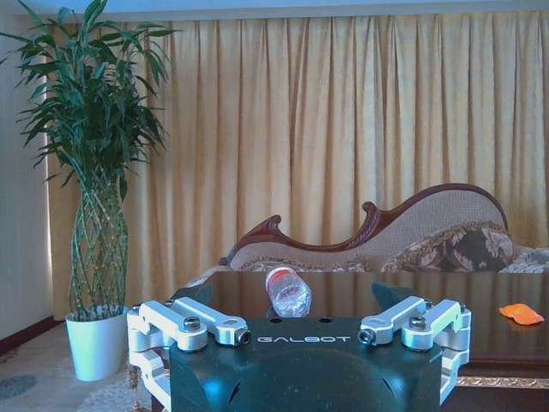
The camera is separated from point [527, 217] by 2.522 m.
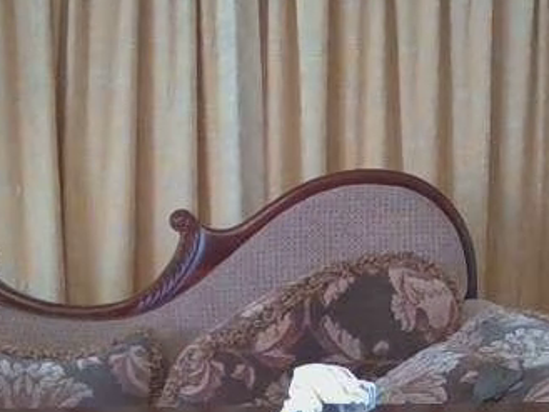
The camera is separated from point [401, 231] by 1.757 m.
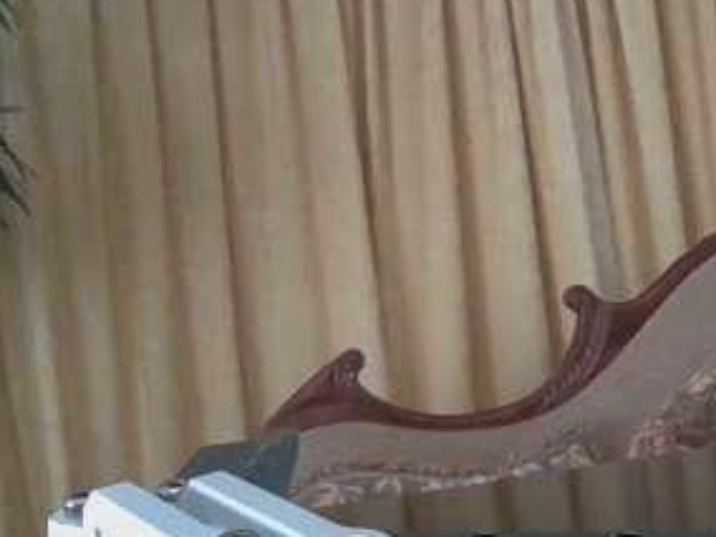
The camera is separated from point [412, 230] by 2.891 m.
